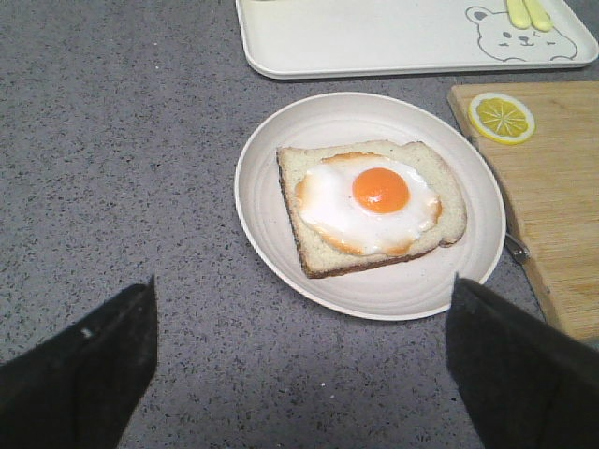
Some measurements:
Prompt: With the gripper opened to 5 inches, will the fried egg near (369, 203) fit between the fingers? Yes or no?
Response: Yes

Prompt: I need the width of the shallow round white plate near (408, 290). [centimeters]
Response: Approx. 19.4 centimeters

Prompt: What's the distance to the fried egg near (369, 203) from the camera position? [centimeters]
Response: Approx. 32.6 centimeters

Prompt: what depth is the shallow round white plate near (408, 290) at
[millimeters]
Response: Approx. 317 millimeters

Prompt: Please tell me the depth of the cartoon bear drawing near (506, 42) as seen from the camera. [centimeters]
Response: Approx. 48.8 centimeters

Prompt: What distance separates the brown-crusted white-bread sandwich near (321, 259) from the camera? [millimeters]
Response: Approx. 307 millimeters

